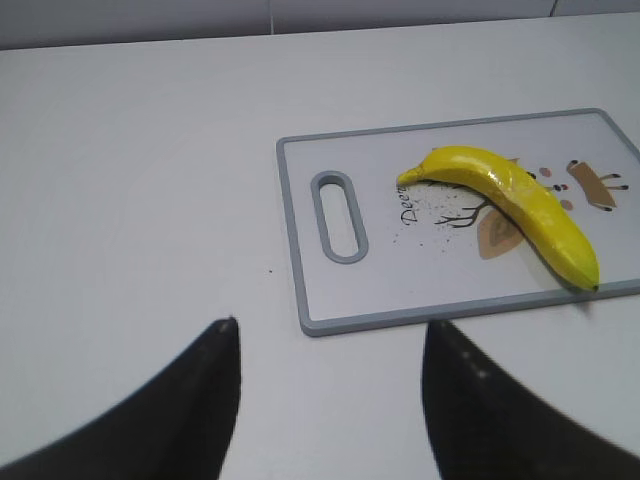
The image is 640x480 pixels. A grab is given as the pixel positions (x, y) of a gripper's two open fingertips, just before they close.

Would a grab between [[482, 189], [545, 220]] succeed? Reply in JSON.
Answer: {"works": false, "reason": "too_narrow"}

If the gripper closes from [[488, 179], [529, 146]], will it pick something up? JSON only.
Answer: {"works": false, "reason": "finger_hits_object"}

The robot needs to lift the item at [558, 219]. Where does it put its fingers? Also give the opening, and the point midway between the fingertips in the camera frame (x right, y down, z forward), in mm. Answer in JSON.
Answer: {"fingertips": [[492, 228], [598, 249]], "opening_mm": 84, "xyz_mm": [186, 11, 415]}

